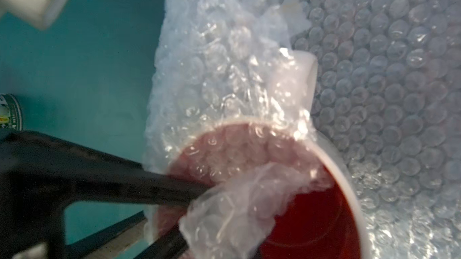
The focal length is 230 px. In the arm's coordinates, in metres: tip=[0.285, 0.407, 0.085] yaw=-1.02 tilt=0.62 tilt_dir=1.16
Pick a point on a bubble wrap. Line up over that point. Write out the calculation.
Bubble wrap: at (430, 37)
Spot straight below the gripper: (275, 210)
Offset right in the picture ≈ 0.087 m
Offset up in the picture ≈ 0.099 m
Picture right, in the arm's axes = (cos(yaw), sin(yaw)) = (cos(-1.02), sin(-1.02)) = (0.523, -0.852)
Picture up, in the arm's axes = (-sin(yaw), cos(yaw)) = (0.852, 0.523)
Move = offset right × picture right + offset up × picture up = 0.087 × (0.523, -0.852) + 0.099 × (0.852, 0.523) = (0.130, -0.022) m
New position = tip + move = (0.285, 0.407) + (0.130, -0.022) = (0.415, 0.385) m
Distance to move = √(0.130² + (-0.022)²) = 0.132 m
Lined up to begin with (within 0.02 m)? 0.132 ≥ 0.02, so no
